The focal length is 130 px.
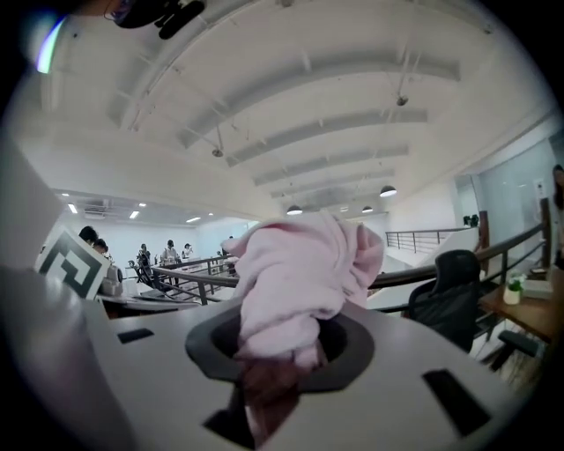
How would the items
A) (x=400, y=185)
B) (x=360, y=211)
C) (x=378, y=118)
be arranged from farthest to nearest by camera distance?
(x=360, y=211)
(x=400, y=185)
(x=378, y=118)

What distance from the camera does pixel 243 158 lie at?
328.5 cm

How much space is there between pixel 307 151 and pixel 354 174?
2.367m

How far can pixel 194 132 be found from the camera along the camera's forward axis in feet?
4.992

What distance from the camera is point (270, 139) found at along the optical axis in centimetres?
295.7

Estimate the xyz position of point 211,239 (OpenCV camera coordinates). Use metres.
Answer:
(-3.290, 0.552, 5.549)

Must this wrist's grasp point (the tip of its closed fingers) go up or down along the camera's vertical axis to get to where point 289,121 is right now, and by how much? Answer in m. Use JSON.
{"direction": "up", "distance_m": 2.326}

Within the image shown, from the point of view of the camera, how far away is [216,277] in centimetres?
107.9

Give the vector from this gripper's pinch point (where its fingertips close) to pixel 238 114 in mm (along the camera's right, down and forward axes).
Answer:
(-779, -1962, 1683)

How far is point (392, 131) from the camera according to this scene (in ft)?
7.866

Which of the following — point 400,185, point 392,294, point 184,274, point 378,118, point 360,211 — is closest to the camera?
point 184,274

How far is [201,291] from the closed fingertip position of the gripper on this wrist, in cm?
141.8

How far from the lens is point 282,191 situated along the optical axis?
18.424 ft

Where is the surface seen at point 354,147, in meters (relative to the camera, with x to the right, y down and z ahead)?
(2.056, -2.337, 3.285)

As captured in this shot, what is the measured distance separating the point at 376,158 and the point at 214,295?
6.052 metres

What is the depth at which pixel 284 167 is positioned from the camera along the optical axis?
4158 millimetres

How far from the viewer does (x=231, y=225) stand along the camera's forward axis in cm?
536.6

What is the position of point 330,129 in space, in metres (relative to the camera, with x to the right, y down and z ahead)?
(1.062, -2.254, 2.547)

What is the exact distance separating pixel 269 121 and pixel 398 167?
4.813m

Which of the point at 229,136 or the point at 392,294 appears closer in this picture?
the point at 392,294

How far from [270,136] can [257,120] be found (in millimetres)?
612

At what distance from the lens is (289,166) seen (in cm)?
422.3

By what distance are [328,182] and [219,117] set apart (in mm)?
4313

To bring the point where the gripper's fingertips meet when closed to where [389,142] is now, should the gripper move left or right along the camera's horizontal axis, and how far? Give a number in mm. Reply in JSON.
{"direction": "right", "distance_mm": 3016}

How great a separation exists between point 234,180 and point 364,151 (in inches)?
163.56

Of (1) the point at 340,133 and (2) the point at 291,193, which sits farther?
(2) the point at 291,193

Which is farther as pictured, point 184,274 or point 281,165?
point 281,165
